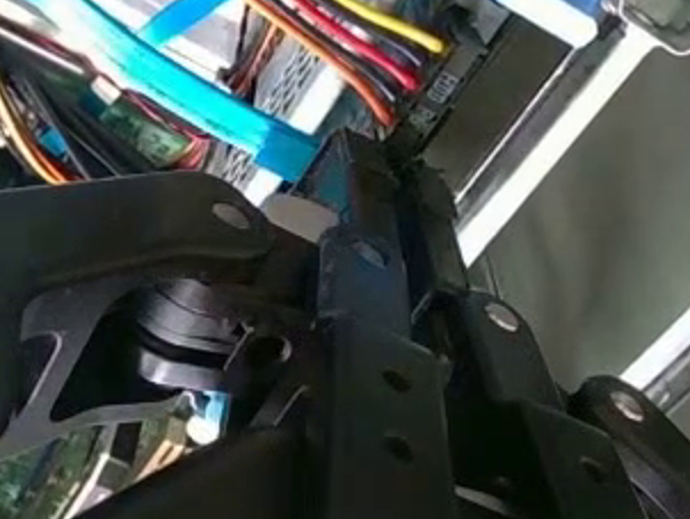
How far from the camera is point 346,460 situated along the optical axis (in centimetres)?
7.8

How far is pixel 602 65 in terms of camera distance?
0.507 feet

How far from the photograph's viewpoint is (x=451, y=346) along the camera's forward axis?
0.405 ft

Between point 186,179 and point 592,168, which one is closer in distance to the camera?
point 186,179

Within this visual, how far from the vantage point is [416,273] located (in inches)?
5.30

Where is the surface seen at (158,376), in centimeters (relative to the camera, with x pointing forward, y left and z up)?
(10.5, 2.2, -1.4)

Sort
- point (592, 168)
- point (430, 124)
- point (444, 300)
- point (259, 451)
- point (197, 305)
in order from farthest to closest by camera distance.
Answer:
point (592, 168), point (430, 124), point (444, 300), point (197, 305), point (259, 451)

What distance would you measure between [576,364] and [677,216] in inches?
1.86

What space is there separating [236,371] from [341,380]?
0.023 m

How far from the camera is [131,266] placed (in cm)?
9.5

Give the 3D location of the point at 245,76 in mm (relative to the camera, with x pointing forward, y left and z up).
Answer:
(243, 27, 49)

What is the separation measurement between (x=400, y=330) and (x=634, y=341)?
0.346 ft

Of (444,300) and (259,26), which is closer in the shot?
(444,300)

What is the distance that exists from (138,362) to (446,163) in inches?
3.17

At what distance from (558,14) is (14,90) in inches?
6.55

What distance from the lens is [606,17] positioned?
0.499ft

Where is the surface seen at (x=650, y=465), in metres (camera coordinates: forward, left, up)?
(0.111, -0.037, -0.025)

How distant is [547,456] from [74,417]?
0.168 ft

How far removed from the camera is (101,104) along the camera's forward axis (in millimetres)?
259

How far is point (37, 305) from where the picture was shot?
86mm

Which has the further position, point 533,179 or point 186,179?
point 533,179

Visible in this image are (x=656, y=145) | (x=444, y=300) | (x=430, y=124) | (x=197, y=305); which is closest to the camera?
(x=197, y=305)

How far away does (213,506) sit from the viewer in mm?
75
